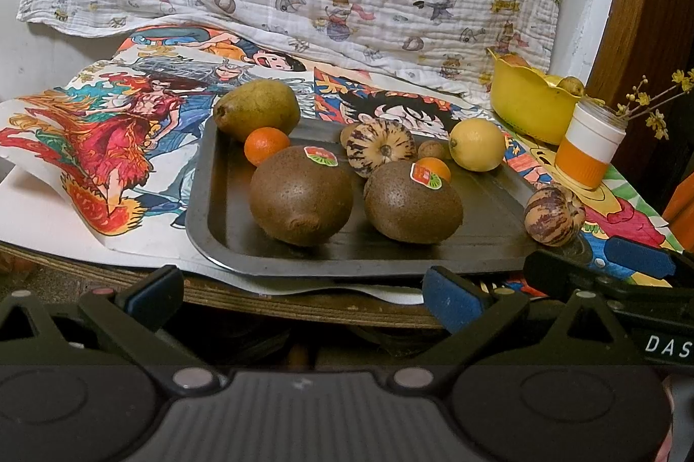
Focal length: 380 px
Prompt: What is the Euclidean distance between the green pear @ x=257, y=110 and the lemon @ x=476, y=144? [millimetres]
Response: 210 mm.

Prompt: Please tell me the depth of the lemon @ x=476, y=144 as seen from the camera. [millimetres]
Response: 335 mm.

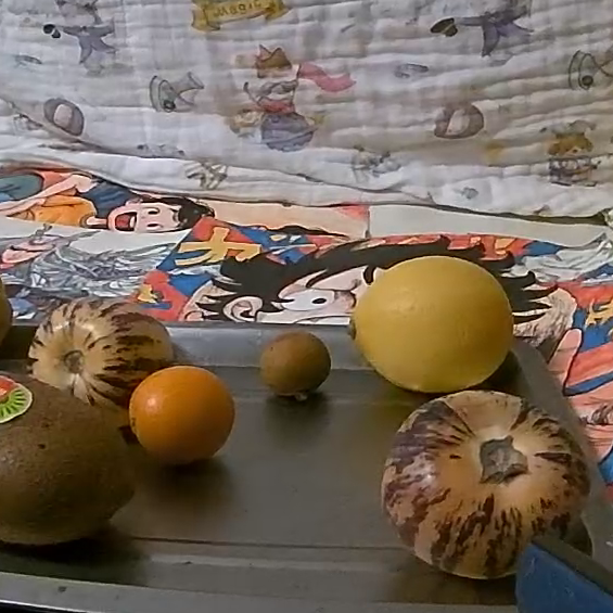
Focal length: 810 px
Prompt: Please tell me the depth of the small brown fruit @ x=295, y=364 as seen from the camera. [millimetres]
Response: 318 mm.

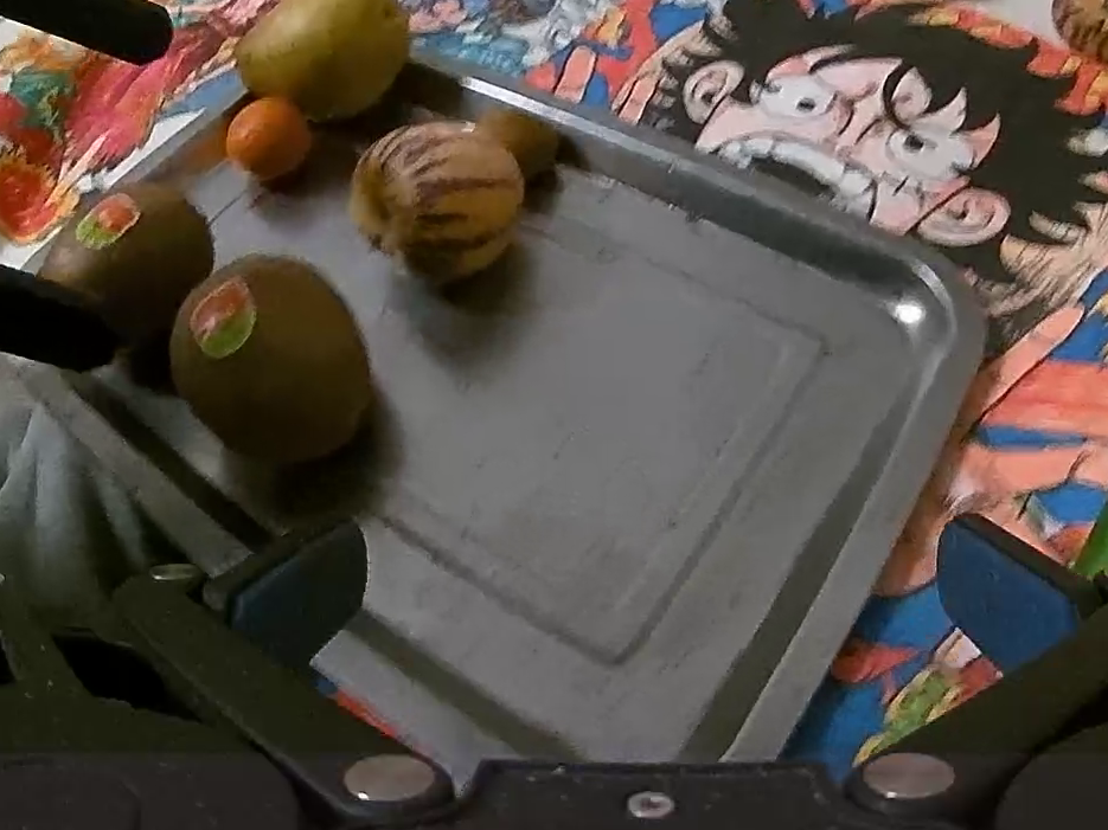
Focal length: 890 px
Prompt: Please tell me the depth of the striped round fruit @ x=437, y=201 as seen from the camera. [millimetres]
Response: 252 mm.

